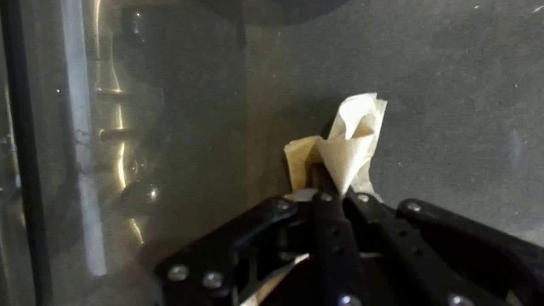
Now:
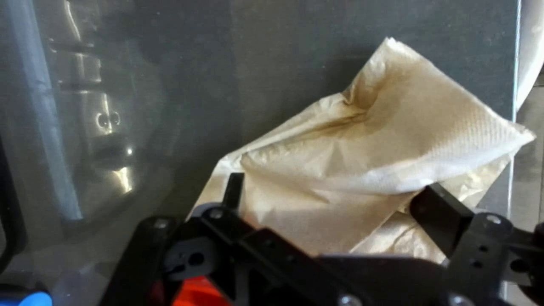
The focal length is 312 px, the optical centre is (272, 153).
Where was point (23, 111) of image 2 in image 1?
[70, 169]
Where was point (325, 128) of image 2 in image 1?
hidden
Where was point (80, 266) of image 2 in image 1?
out of view
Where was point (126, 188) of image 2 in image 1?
hidden
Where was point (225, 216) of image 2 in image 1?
on the gripper
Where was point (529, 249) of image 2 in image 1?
on the gripper
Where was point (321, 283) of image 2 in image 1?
on the gripper
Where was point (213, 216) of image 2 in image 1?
on the gripper
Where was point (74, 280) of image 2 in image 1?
out of view
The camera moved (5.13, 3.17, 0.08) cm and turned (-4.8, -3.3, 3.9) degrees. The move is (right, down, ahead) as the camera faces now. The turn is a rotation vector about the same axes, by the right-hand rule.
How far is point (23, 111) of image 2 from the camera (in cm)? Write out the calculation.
In image 1: (70, 169)
Lens distortion: small
Corrected for the turn = (70, 169) rotated by (4.8, 3.3, -3.9) degrees = (96, 155)
Parallax in x = 96 - 23 = 73 px
Pixels from centre = 96 - 272 = -176 px
Depth = (focal length * move right - pixels from centre * move ahead) / parallax = (312 * 5.13 - (-176) * 0.08) / 73 = (1600.56 - (-14.08)) / 73 = 1614.64 / 73 = 22.1 cm
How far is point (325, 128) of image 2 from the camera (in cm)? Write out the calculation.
In image 1: hidden, so can't triangulate
Depth: about 16.2 cm
